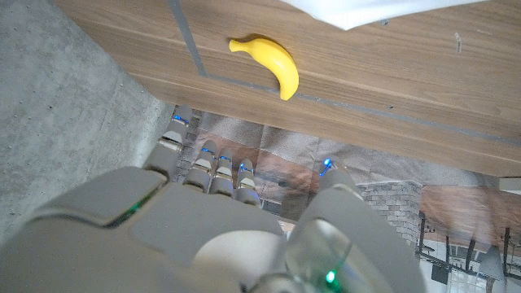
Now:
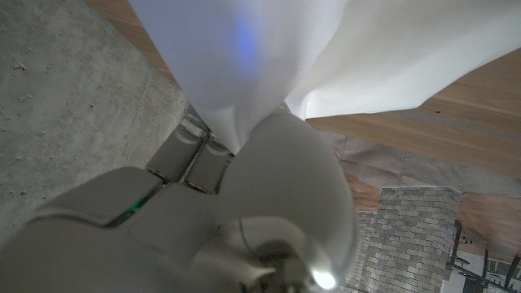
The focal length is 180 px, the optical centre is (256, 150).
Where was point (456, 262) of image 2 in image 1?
[423, 250]
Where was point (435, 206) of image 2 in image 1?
[402, 199]
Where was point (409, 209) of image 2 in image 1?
[380, 204]
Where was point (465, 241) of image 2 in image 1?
[429, 230]
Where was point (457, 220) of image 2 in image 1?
[420, 211]
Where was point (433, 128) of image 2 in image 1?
[391, 123]
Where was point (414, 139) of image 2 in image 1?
[377, 136]
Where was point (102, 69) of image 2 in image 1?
[64, 69]
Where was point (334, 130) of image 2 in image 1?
[307, 132]
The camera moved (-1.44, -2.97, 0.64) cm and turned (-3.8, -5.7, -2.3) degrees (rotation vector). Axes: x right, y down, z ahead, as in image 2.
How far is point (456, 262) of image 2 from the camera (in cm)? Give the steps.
In image 1: (423, 250)
Lens distortion: small, but non-square pixels can throw off triangulation
Depth: about 62.9 cm
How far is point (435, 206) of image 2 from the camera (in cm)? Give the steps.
In image 1: (402, 199)
Lens distortion: small
Without the rotation = (402, 199) rotated by (3.8, 5.7, 2.3) degrees = (429, 197)
Disparity in y = 197 - 206 = -9 px, too small to triangulate
Depth: about 63.7 cm
